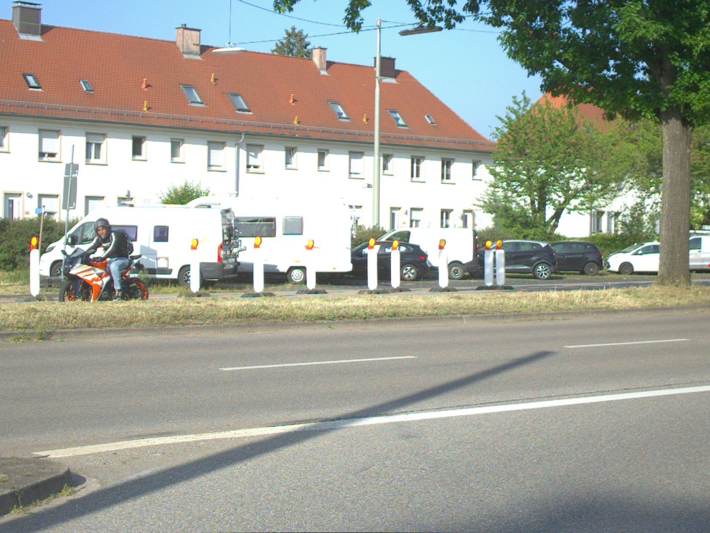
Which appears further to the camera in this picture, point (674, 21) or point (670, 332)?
point (674, 21)

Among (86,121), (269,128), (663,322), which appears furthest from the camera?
(269,128)

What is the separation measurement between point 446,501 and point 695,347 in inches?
525

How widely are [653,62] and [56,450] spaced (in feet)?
72.1

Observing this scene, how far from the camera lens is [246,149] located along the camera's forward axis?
7521 centimetres

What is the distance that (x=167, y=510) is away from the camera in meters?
8.36

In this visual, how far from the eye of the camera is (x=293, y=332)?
21537 mm

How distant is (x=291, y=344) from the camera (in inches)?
783

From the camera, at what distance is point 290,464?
33.2ft

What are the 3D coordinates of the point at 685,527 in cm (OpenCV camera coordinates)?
(185, 146, 857)

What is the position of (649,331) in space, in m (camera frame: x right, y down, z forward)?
(4.69, 1.03, 24.31)

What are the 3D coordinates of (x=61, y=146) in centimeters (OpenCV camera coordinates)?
(-1315, -534, 6774)

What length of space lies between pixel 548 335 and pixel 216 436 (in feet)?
40.1

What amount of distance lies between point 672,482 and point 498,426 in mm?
2616

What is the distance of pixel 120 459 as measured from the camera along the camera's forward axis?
1003 centimetres

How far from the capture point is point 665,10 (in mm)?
28639

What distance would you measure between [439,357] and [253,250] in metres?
28.3

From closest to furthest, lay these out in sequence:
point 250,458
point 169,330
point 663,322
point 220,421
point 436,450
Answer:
point 250,458 → point 436,450 → point 220,421 → point 169,330 → point 663,322

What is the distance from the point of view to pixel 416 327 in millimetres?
23268

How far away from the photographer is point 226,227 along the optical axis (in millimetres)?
45724

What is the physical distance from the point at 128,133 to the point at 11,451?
60938 mm

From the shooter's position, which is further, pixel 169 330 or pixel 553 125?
pixel 553 125
